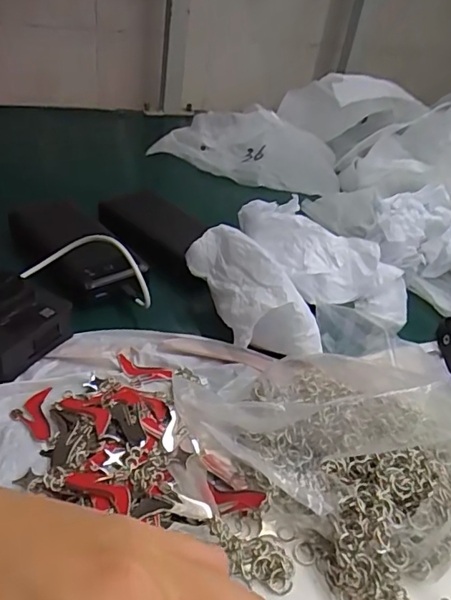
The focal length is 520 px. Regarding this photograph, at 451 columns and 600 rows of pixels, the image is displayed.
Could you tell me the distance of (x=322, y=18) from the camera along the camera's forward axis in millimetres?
1018

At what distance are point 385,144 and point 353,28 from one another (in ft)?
1.14

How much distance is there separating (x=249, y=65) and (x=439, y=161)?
0.46 m

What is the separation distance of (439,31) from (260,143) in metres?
0.66

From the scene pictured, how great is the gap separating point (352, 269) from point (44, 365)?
272mm

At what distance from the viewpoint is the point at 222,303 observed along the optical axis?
0.43 m

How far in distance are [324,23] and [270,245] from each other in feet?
2.42

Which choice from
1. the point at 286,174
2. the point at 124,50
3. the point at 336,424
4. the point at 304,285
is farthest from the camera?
the point at 124,50

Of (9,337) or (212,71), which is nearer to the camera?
(9,337)

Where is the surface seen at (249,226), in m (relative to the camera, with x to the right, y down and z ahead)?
(0.023, -0.072, 0.513)

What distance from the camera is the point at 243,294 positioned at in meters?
0.41

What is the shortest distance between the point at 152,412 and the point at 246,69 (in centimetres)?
82.6

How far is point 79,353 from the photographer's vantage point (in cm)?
40.9

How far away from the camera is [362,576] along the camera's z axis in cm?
28.4

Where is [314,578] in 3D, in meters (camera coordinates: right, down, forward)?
(0.050, 0.157, 0.292)

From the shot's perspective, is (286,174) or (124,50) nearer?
(286,174)

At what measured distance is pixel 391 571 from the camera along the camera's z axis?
0.949 ft

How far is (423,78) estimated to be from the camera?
4.010 ft

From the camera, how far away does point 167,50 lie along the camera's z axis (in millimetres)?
823

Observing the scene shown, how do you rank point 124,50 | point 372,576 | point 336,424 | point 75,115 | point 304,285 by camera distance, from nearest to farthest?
point 372,576, point 336,424, point 304,285, point 75,115, point 124,50

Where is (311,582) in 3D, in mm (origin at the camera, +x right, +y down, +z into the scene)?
(48, 157, 289)

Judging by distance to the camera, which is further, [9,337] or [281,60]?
[281,60]

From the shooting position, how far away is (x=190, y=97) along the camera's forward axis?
929mm
